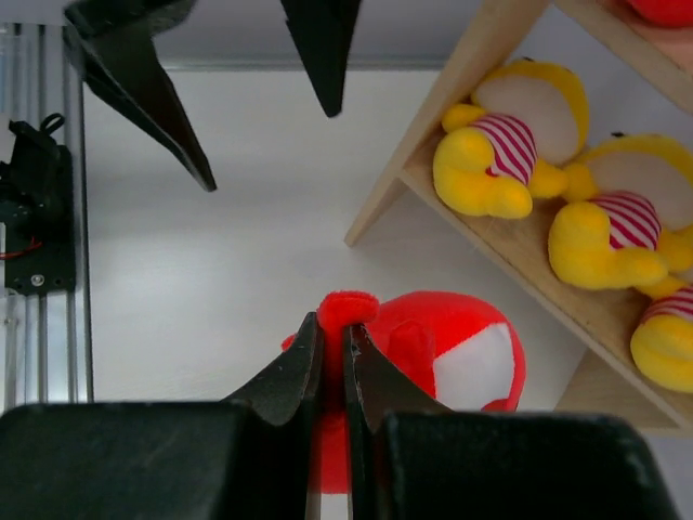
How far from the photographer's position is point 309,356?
101mm

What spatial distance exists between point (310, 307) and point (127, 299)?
0.227 m

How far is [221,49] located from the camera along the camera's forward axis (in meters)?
0.713

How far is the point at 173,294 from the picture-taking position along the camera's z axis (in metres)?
0.534

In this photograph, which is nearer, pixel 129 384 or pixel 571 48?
pixel 129 384

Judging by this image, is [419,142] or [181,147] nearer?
[181,147]

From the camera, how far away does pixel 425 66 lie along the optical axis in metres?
0.775

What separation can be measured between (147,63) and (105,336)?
0.437 meters

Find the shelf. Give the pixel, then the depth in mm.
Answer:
[442,103], 327 mm

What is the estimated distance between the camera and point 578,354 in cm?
64.0

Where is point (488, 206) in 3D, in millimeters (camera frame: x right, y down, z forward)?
(124, -50, 368)

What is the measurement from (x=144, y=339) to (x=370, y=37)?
0.628m

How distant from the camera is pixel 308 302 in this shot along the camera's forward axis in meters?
0.570

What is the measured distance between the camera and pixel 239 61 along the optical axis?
69.9 cm

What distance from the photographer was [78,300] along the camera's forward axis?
1.658ft

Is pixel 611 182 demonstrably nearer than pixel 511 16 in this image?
No

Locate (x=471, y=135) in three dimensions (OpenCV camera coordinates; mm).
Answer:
(101, -103, 341)

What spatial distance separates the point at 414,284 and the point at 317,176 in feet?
0.707
